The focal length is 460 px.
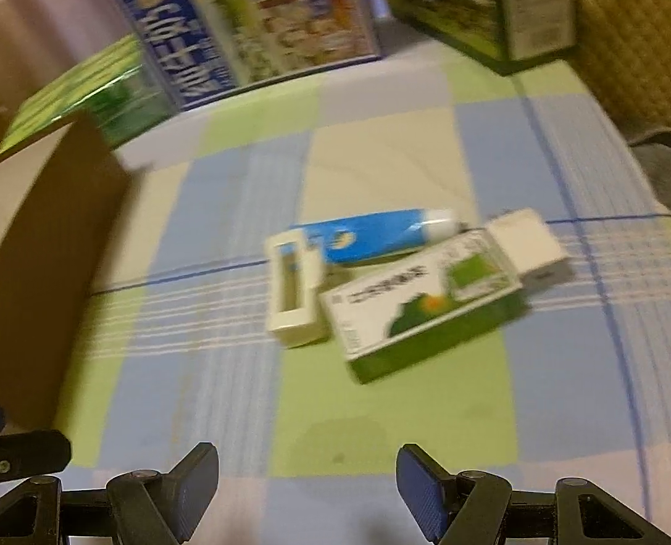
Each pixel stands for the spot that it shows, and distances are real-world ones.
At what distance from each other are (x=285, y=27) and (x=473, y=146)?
10.97 inches

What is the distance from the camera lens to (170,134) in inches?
22.44

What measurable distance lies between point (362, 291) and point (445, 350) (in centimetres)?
6.5

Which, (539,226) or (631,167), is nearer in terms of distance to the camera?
(539,226)

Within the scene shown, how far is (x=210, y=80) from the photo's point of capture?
0.56 m

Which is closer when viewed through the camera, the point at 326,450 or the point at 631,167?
the point at 326,450

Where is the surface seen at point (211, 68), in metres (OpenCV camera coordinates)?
(-0.156, -0.272, 0.547)

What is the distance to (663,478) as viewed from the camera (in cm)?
19.4

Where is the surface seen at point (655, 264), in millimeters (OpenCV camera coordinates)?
(233, -15, 278)

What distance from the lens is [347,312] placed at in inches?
11.28

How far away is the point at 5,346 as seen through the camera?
29.8cm

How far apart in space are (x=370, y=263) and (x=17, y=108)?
1.89 metres

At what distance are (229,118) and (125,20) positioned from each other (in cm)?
19.5

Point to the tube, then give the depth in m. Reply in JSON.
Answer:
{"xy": [371, 236], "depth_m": 0.348}

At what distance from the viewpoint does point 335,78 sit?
0.54m

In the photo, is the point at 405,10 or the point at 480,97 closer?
the point at 480,97

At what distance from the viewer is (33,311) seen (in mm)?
337

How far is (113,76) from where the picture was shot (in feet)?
1.77
